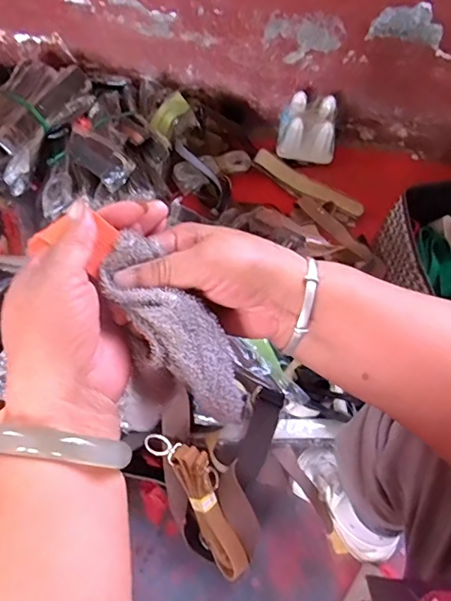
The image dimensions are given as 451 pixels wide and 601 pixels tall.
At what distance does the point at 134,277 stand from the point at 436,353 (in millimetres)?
185

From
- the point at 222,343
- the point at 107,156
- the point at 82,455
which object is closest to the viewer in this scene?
the point at 82,455

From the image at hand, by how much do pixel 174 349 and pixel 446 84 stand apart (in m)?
1.00

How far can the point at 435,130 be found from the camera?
1100 millimetres

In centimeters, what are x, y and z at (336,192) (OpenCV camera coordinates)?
(23.7, -23.0, 103.6)

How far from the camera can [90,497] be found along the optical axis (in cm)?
23.2

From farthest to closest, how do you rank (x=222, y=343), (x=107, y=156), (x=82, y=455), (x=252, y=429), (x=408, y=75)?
(x=408, y=75) > (x=107, y=156) > (x=252, y=429) > (x=222, y=343) > (x=82, y=455)

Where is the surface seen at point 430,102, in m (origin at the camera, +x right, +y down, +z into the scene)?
(0.443, -0.429, 1.047)

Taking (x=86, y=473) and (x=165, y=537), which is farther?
(x=165, y=537)

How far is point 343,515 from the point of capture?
0.68 m

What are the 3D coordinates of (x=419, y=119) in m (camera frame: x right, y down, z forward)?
(0.432, -0.404, 1.080)

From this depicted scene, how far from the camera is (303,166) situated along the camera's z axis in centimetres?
106.4

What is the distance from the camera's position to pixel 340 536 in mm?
728

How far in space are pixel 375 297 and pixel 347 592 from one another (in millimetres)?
595

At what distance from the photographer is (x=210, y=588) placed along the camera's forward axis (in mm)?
693

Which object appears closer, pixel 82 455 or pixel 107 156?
pixel 82 455

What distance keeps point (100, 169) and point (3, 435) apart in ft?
2.35

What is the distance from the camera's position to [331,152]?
3.420 ft

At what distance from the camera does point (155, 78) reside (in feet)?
3.52

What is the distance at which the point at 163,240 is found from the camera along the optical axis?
0.30 meters

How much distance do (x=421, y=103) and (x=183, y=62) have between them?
52.1cm

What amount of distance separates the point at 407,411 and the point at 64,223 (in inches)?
9.54

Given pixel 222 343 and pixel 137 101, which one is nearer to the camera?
pixel 222 343
